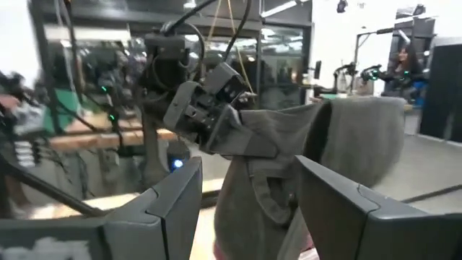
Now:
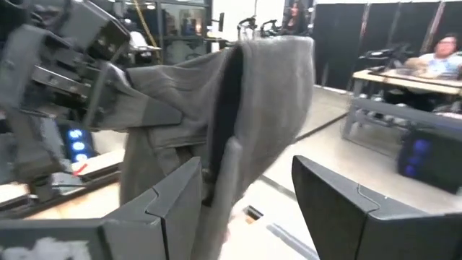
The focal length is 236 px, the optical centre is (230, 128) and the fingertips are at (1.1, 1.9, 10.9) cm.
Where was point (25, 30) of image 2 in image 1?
[186, 82]
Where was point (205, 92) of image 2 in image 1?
[299, 135]
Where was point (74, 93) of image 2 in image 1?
[204, 124]
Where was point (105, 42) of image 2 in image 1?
[228, 90]
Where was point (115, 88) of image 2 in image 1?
[230, 123]
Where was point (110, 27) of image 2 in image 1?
[233, 80]
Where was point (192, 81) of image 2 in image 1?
[289, 125]
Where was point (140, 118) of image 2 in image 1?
[243, 148]
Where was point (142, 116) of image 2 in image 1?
[245, 147]
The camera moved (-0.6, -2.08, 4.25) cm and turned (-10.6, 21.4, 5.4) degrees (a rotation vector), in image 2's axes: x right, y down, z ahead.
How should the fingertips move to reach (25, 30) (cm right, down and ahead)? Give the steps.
Match in image 1: (186, 82)
Lens distortion: too large to triangulate
Depth by eye ≈ 14.6 cm
Right of the camera = (x − centre x) × depth ÷ focal length = (25 − 230) × 14.6 ÷ 236 = -12.7 cm
Down from the camera = (y − centre y) × depth ÷ focal length = (30 − 128) × 14.6 ÷ 236 = -6.1 cm
From the fingertips = (right, down, depth) − fingertips = (-12.7, -6.1, 14.6) − (1.1, 1.9, 10.9) = (-13.8, -8.0, 3.7) cm
Would the fingertips close on that exact spot? no
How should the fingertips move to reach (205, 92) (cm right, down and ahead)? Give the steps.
Match in image 1: (299, 135)
Lens distortion: small
Corrected for the turn = (299, 135) rotated by (10.6, -21.4, -5.4) degrees = (207, 89)
Parallax in y = 89 − 92 = -3 px, too small to triangulate
Depth by eye ≈ 22.1 cm
Right of the camera = (x − centre x) × depth ÷ focal length = (205 − 230) × 22.1 ÷ 236 = -2.3 cm
Down from the camera = (y − centre y) × depth ÷ focal length = (92 − 128) × 22.1 ÷ 236 = -3.4 cm
From the fingertips = (right, down, depth) − fingertips = (-2.3, -3.4, 22.1) − (1.1, 1.9, 10.9) = (-3.4, -5.3, 11.2) cm
Would the fingertips close on that exact spot? no
